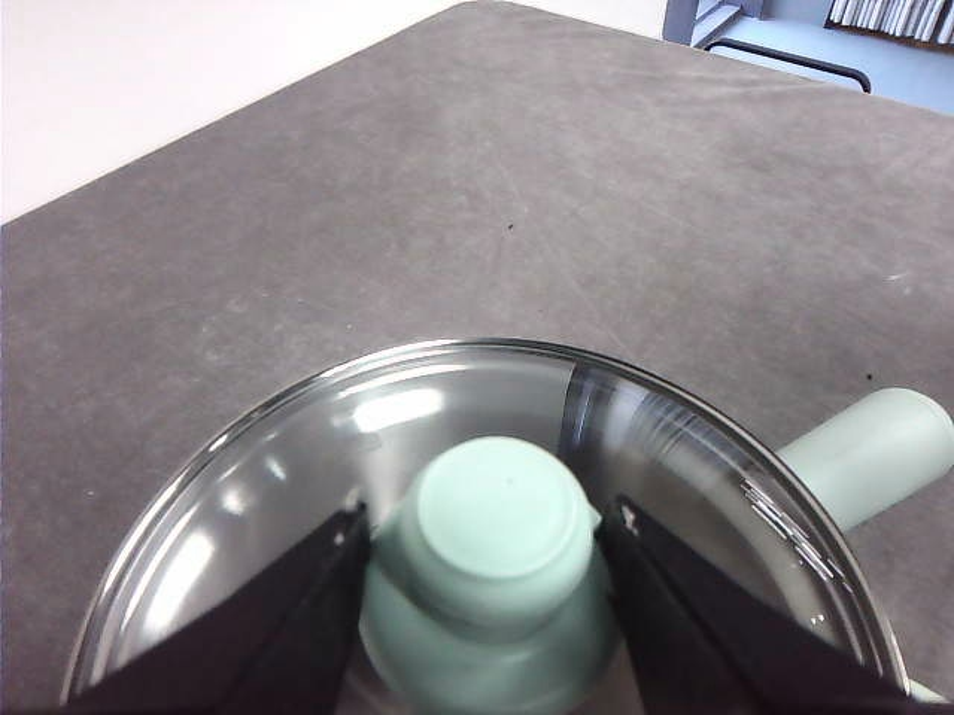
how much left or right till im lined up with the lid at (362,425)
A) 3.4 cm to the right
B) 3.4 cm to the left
B
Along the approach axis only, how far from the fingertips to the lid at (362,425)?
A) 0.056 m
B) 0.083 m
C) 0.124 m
A
